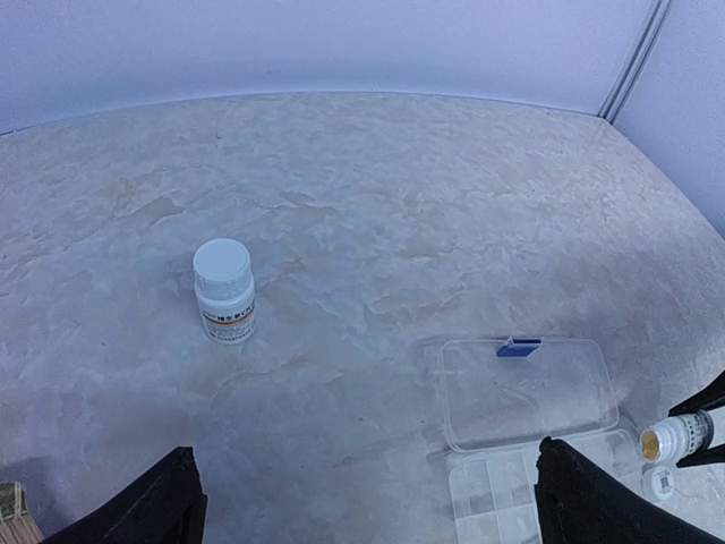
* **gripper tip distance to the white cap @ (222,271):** 5 inches.
